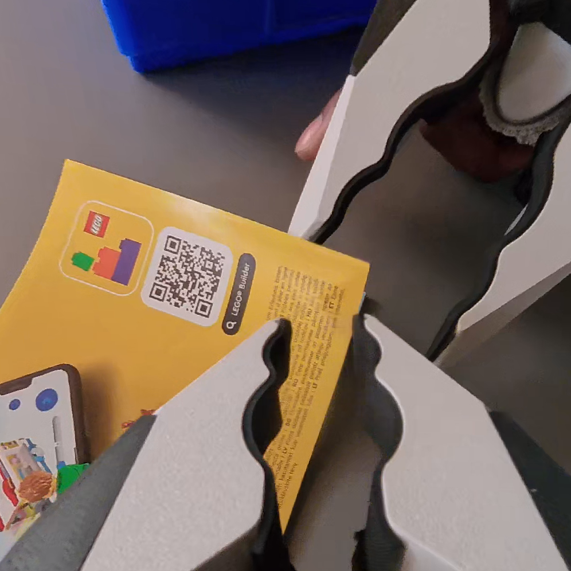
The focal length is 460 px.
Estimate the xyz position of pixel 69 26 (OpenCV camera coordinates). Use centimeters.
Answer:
(-9.6, -11.3, 25.0)

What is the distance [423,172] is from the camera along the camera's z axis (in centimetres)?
23.8

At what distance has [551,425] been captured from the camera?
0.183 metres

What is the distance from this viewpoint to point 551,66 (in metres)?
0.159

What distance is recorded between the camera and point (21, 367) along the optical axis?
0.173 metres

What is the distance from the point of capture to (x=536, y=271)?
14.0cm

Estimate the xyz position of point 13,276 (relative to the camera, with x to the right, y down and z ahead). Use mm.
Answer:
(-102, 0, 190)

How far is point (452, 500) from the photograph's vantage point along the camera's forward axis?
68mm

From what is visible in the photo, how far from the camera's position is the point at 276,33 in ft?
0.765

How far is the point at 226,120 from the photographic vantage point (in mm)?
237

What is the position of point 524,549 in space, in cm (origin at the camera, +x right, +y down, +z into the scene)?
(3.5, 3.9, 5.9)

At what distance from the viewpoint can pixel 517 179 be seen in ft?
0.795
